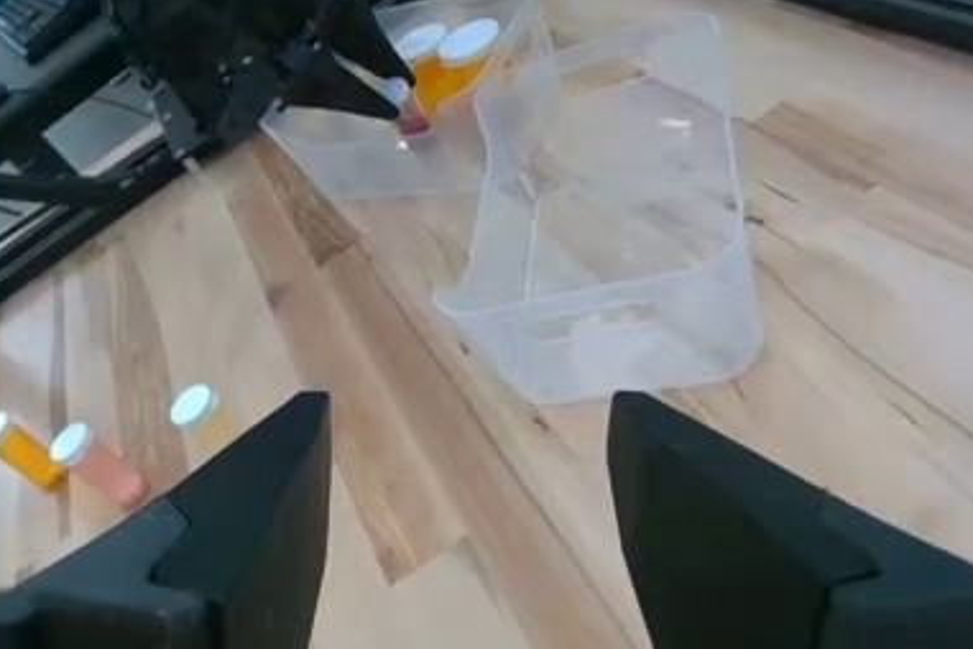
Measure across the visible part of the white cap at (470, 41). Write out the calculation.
Actual size ≈ 4.5 cm
Edge pixels: (440, 57), (499, 27)
Size in the image = √((499 - 440)² + (57 - 27)²) = 66 px
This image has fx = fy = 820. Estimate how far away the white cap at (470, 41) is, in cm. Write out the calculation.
Distance from the camera = focal length × actual size / size in the image = 820 × 4.5 / 66 = 55.9 cm
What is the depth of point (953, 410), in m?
0.314
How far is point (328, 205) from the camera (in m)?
0.652
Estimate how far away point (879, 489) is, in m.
0.307
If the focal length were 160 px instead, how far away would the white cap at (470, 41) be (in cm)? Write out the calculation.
Distance from the camera = focal length × actual size / size in the image = 160 × 4.5 / 66 = 10.9 cm
